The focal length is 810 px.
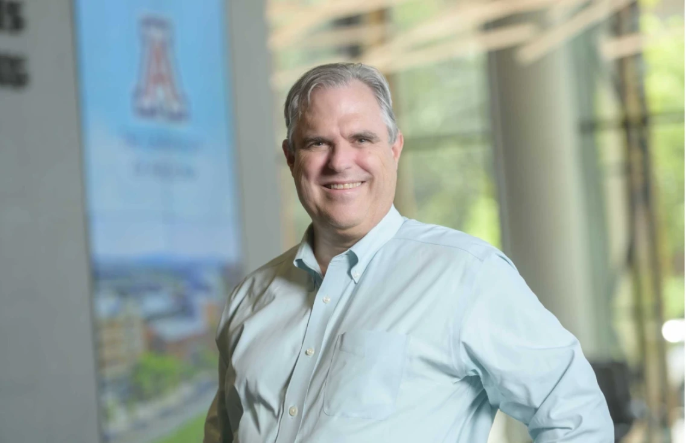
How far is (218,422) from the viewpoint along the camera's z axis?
1.92 m

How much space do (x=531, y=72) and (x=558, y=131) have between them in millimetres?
783

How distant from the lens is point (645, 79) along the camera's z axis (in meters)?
8.46

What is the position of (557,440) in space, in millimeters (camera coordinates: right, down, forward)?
(388, 398, 1479)

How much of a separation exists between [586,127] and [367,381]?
7853 mm

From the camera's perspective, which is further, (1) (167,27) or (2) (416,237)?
(1) (167,27)

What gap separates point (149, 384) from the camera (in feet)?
13.3

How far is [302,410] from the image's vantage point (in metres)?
1.57

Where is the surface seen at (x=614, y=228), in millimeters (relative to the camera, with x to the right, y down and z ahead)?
(2923, 72, 8789)

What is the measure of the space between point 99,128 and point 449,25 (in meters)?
6.77

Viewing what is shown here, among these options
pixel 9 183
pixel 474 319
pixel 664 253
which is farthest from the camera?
pixel 664 253

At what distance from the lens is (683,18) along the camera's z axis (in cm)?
811

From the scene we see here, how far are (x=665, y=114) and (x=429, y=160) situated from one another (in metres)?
2.77

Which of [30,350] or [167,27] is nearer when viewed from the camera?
[30,350]

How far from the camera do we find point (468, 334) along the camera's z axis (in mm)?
1506

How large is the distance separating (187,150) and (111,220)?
0.83 m

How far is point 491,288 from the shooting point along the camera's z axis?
60.4 inches

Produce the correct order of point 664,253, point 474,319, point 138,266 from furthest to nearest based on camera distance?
point 664,253, point 138,266, point 474,319

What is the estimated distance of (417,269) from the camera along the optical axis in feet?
5.36

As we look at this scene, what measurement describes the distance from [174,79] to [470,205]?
5.83 m

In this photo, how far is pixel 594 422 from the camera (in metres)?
1.50

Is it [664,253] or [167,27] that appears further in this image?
[664,253]

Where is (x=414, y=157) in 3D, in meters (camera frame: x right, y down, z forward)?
(0.87, -0.79, 9.97)
